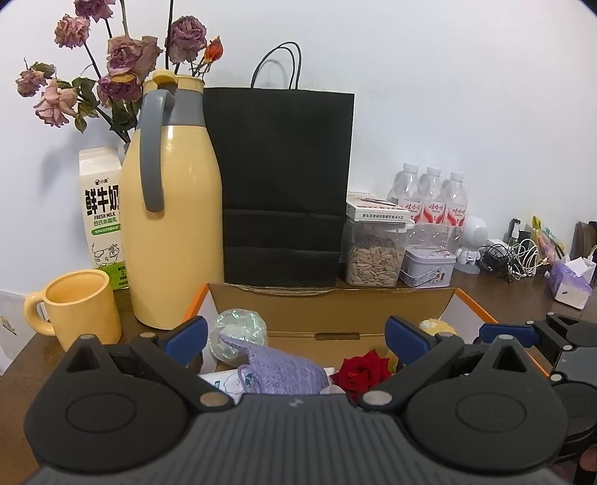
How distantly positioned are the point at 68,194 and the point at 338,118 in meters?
0.60

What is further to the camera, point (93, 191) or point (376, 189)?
point (376, 189)

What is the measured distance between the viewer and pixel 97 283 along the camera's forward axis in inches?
11.39

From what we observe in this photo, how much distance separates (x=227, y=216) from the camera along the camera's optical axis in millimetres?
438

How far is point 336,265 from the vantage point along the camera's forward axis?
0.47 m

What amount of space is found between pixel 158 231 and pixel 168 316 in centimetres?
10.9

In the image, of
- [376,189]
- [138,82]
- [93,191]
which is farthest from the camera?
[376,189]

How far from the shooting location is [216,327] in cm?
26.3

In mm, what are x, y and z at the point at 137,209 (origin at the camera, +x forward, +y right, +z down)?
(269, -175, -44)

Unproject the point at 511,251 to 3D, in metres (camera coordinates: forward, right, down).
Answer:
(0.574, 0.565, 0.005)

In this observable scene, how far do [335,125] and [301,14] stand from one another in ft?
0.96

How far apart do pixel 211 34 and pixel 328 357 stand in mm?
601

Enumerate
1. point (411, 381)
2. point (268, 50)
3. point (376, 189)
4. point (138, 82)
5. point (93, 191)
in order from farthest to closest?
1. point (376, 189)
2. point (268, 50)
3. point (93, 191)
4. point (138, 82)
5. point (411, 381)

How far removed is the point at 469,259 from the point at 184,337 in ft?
2.22

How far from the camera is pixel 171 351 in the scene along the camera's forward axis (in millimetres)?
101

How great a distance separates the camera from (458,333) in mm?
302

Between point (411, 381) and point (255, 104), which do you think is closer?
point (411, 381)

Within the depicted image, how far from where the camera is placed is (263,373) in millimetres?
154

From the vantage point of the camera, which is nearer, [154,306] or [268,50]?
[154,306]

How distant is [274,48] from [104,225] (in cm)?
43.2

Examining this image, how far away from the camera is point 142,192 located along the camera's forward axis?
26.2 cm

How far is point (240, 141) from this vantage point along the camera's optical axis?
40.8 centimetres

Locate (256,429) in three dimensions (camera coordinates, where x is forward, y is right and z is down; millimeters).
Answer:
(49, -8, 38)
